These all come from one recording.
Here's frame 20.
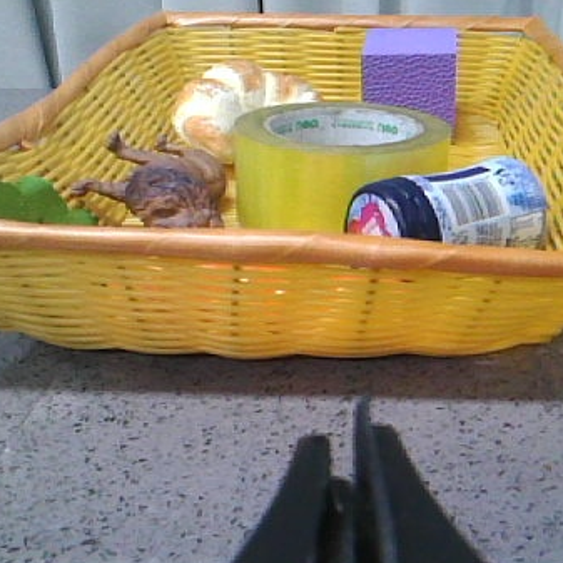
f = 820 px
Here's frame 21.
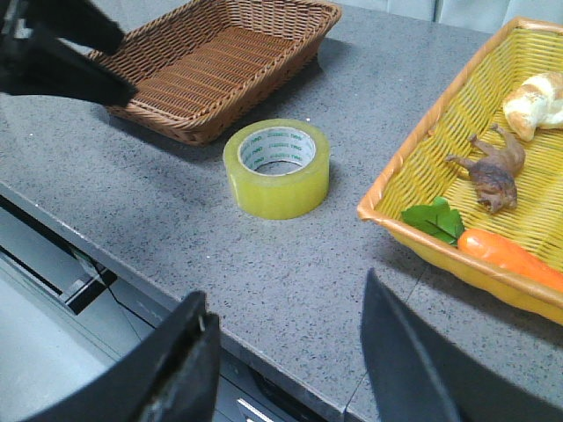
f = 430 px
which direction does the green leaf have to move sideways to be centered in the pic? left
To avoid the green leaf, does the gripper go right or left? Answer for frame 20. right
